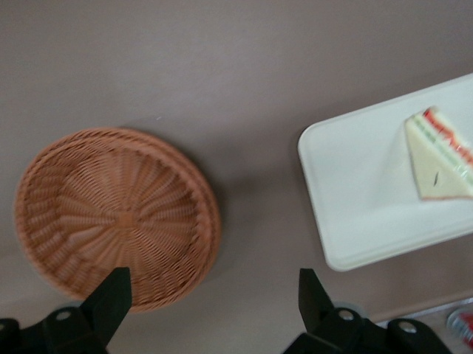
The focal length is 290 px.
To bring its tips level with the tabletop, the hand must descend 11.8 in.
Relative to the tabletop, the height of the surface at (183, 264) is 1.0 in.
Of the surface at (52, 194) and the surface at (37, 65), the surface at (37, 65) is lower.
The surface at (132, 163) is 0.6 in above the tabletop.
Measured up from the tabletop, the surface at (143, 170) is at 0.6 in.
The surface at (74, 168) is 0.6 in above the tabletop.
